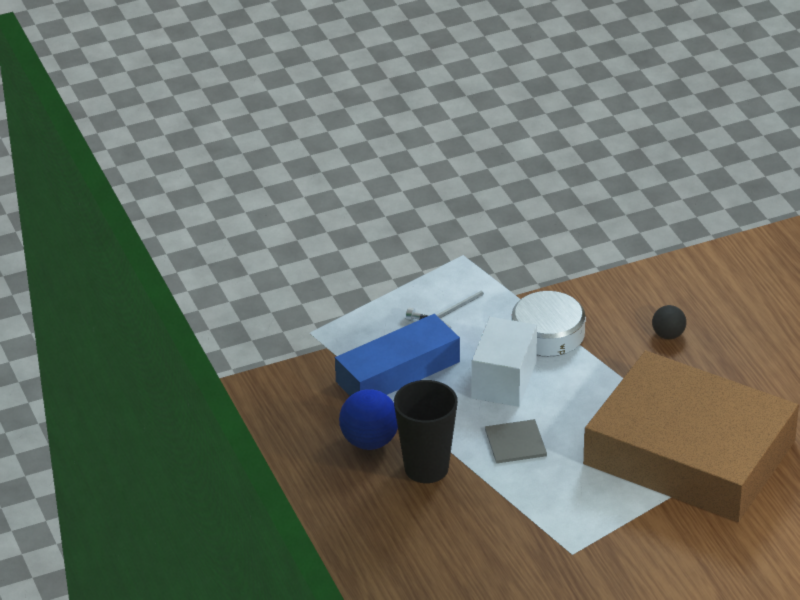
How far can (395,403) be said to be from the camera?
302.3cm

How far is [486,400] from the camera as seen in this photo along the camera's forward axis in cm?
317.1

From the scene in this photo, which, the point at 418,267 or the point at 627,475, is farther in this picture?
the point at 418,267

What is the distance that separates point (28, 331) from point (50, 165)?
155.3cm

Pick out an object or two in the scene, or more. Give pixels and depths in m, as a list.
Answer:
- block (399,357): 3.176 m
- can (552,321): 3.224 m

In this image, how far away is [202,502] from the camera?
2.481 metres

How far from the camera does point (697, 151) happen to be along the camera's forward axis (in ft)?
15.065

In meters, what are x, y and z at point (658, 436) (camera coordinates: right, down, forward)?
(0.280, 0.148, 3.040)

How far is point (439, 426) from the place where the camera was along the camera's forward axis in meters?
3.008

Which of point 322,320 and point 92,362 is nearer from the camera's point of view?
point 92,362

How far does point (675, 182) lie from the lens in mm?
4528

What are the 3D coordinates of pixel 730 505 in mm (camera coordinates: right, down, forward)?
(354, 220, 3005)

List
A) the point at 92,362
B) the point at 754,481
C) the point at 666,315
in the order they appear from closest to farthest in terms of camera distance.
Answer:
the point at 92,362 → the point at 754,481 → the point at 666,315

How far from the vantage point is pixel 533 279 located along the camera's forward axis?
14.246 ft

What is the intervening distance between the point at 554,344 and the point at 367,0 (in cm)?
184.8

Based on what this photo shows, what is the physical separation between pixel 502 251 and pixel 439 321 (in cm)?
118.3

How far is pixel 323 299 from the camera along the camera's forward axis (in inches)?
169.79

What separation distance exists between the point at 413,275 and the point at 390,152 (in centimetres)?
32.4
